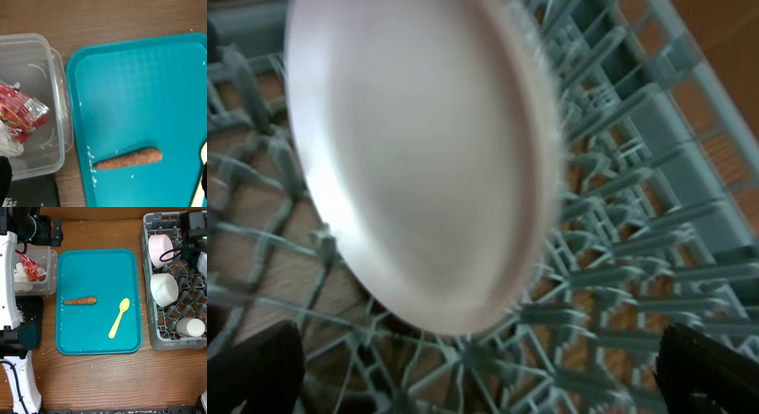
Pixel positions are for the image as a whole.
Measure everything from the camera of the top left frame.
depth from camera for the red foil wrapper at (10, 111)
[m] Just the number.
Answer: 0.320
Relative to the gripper, is the red foil wrapper at (10, 111) on the left? Return a boolean.
Answer: true
